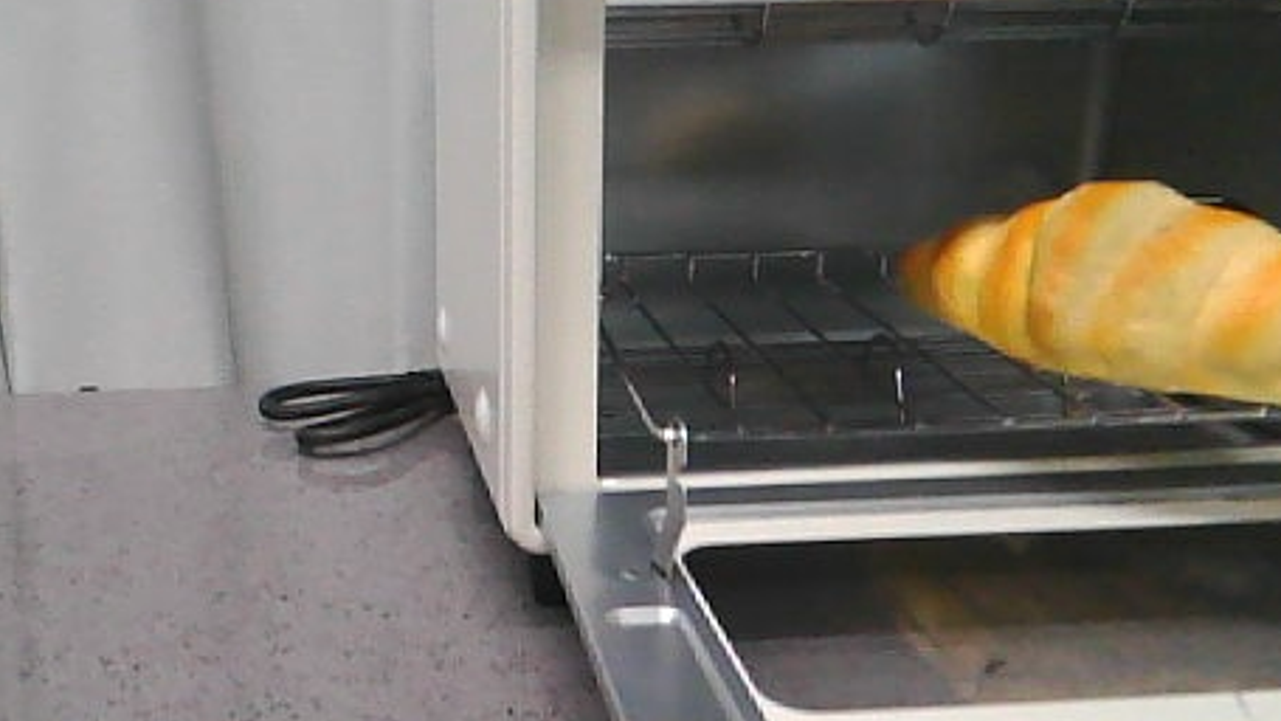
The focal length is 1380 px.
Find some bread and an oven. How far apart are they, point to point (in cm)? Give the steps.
Bread: at (1158, 288), depth ≈ 36.2 cm
Oven: at (510, 190), depth ≈ 36.6 cm
Offset in the image plane ≈ 16.9 cm
Depth offset = 36.6 − 36.2 = 0.4 cm
Distance = √(offset in the image plane² + depth offset²) = √(16.9² + 0.4²) = 16.9 cm
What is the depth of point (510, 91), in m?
0.36
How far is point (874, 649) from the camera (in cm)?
39.1
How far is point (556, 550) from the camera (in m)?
0.36
